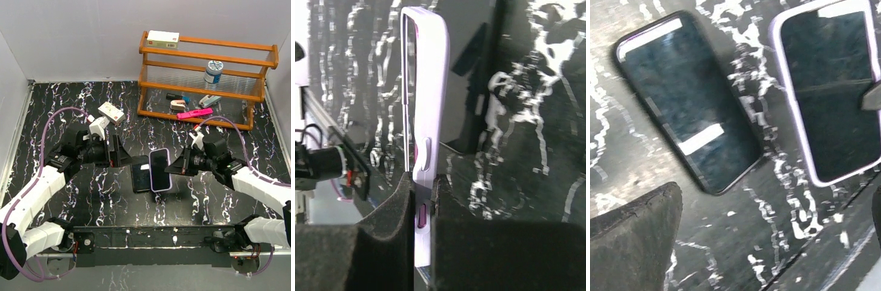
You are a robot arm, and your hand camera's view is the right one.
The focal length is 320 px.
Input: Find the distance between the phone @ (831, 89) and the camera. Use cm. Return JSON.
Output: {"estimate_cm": 24.7}
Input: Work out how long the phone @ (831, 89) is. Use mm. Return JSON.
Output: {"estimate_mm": 148}
